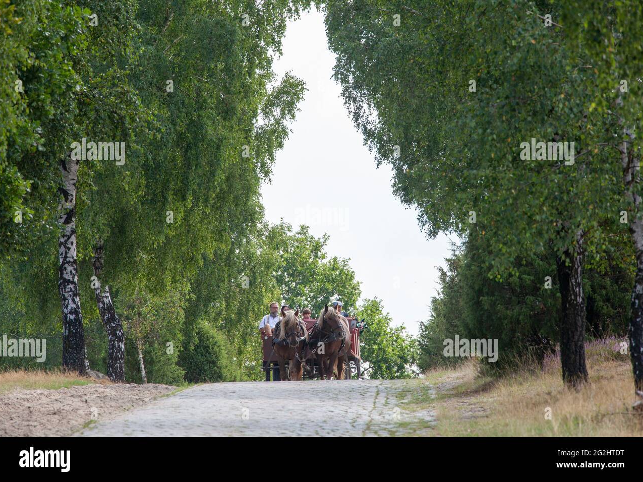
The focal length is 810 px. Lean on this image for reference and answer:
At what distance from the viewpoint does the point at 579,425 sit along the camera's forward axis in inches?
390

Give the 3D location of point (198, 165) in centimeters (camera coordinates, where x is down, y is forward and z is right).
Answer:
(-202, 2188, -330)

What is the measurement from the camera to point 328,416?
12195mm

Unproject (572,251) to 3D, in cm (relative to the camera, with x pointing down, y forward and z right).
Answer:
(16, 1249, 385)

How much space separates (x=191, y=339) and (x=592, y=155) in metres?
28.2

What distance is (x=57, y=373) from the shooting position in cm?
2019

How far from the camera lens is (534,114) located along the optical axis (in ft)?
39.4

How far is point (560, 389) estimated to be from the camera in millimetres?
13327

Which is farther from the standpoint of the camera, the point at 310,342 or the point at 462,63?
the point at 310,342

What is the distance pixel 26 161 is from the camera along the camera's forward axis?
604 inches

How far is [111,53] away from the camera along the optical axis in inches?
689

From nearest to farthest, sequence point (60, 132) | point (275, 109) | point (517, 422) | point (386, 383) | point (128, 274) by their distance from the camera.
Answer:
point (517, 422) < point (60, 132) < point (386, 383) < point (128, 274) < point (275, 109)

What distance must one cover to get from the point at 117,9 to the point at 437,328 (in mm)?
19300

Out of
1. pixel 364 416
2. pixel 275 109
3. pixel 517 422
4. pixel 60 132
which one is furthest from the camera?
pixel 275 109

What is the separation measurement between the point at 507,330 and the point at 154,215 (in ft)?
33.8

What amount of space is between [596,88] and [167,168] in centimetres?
1352

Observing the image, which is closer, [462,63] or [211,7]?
[462,63]

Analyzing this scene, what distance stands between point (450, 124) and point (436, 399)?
5248 mm

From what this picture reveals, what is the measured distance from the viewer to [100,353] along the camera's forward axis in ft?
142

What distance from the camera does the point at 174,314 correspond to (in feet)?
116

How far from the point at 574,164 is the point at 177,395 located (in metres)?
9.02

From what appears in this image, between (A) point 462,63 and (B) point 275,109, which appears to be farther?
(B) point 275,109
